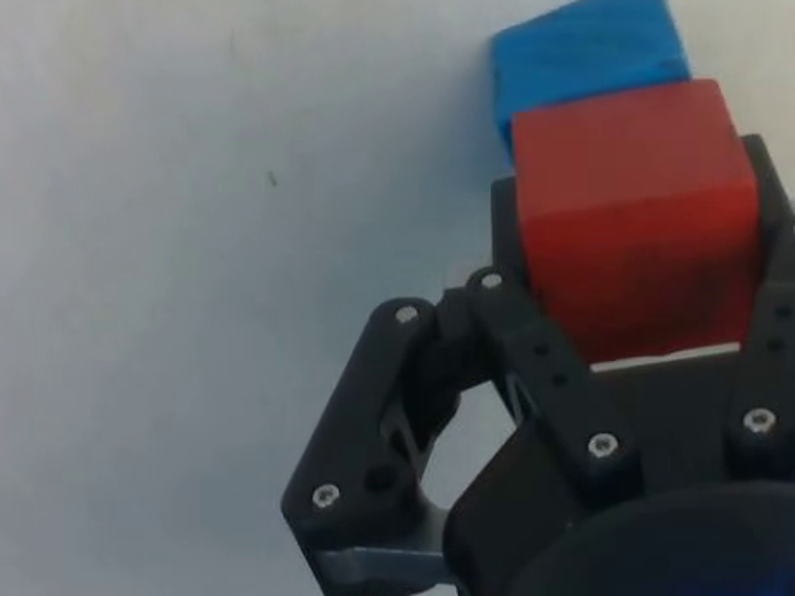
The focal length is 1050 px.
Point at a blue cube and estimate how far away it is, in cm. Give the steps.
Position in the image: (581, 45)
Endpoints: (492, 98), (672, 22)
Size in the image = sqrt((672 - 492)^2 + (98 - 22)^2) = 195 px
Actual size ≈ 4.9 cm
Distance from the camera = focal length * actual size / size in the image = 1050 * 4.9 / 195 = 26.4 cm
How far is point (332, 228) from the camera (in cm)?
33.9
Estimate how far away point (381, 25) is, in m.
0.29
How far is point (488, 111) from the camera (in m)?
0.31
